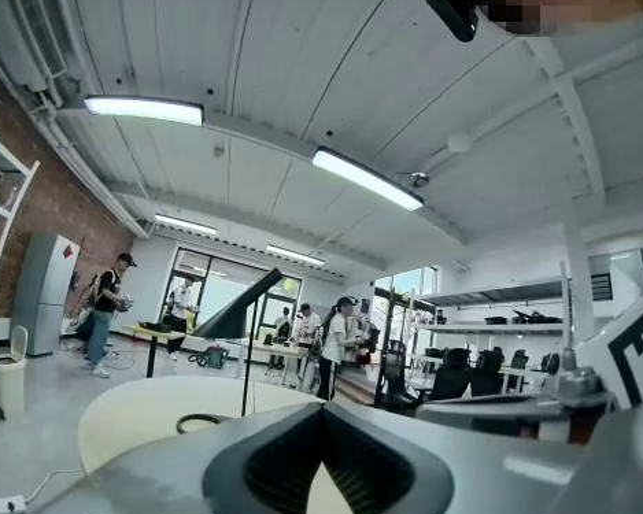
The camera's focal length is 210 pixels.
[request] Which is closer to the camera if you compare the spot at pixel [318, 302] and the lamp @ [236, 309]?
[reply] The closer one is the lamp @ [236, 309].
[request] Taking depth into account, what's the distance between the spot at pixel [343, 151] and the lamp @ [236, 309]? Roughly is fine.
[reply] Around 1.9 meters.
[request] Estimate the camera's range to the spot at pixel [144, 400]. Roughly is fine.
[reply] I'd say 0.4 meters.
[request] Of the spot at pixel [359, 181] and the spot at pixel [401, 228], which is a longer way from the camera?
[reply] My answer is the spot at pixel [401, 228].
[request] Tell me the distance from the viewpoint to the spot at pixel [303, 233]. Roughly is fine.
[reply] Roughly 3.6 meters from the viewpoint.
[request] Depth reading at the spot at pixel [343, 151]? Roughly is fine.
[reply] Approximately 1.9 meters.
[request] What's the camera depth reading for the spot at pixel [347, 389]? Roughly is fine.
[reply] Looks like 3.0 meters.
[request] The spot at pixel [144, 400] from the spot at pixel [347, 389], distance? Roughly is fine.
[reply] I'd say 3.2 meters.
